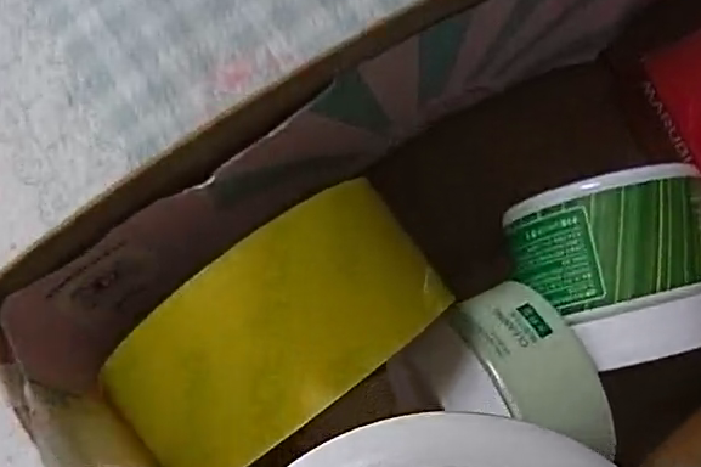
**In which horizontal direction must the cardboard box located at (569,128) be translated to be centred in the frame?**
left

**The cardboard box located at (569,128) is the destination. Which way should the yellow tape roll located at (326,292) be pushed: left or right?**
right

**Is the yellow tape roll located at (326,292) too wide for a 2.4cm grip? Return a boolean.**
true

**On the screen, to get to the yellow tape roll located at (326,292), which vertical direction does the cardboard box located at (569,128) need to take?**
down

**Would you say the yellow tape roll located at (326,292) is farther from the viewer than the cardboard box located at (569,128), or closer to the viewer?**
closer

